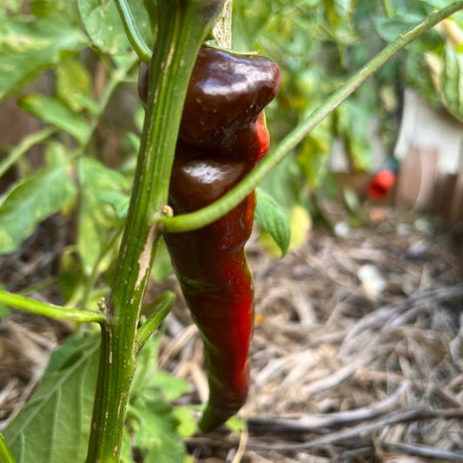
depth to the cayenne pepper at 219,242 (inches)	11.2
viewer distance to pixel 201,279 (inches)	11.6
pixel 31,202 distance from viewpoint (inches)	16.4
pixel 198,314 camera depth (inches)	12.2
